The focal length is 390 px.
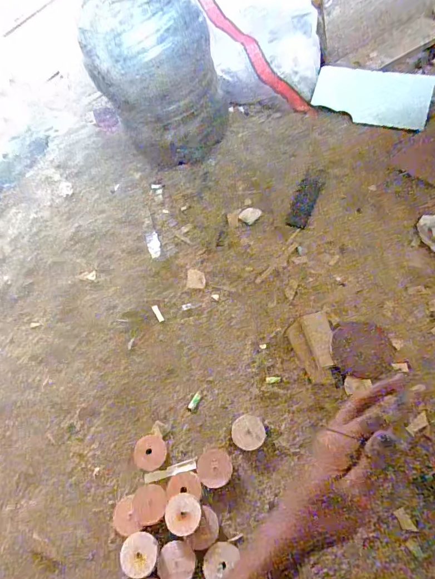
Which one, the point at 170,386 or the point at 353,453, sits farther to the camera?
the point at 170,386

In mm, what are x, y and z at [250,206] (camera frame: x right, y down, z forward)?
(70, -178, 825)

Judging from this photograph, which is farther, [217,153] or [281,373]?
[217,153]

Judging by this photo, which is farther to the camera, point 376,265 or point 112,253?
point 112,253

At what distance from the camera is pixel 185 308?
741mm

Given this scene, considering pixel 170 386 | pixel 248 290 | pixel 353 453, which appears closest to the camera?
pixel 353 453

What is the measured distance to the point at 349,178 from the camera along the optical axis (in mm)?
787

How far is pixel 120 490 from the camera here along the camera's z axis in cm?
59.2

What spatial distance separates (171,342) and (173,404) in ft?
0.372

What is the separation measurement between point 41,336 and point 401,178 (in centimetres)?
77.6

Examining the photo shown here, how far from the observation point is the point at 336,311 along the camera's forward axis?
0.671 metres

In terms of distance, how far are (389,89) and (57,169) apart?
798 millimetres

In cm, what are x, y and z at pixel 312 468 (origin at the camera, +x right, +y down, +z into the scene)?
(14.3, 27.0, 58.2)

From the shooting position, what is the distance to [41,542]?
1.897ft

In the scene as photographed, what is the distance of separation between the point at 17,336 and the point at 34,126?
614 mm

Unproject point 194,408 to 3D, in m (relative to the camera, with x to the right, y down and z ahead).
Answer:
(-0.037, 0.196, 0.635)

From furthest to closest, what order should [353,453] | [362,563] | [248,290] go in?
1. [248,290]
2. [353,453]
3. [362,563]

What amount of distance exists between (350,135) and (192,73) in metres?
0.354

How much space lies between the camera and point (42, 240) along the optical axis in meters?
0.910

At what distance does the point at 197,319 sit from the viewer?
0.724 metres

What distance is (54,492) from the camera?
0.618 m

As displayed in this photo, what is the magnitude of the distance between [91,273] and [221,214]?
30.8 centimetres

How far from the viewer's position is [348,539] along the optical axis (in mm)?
532
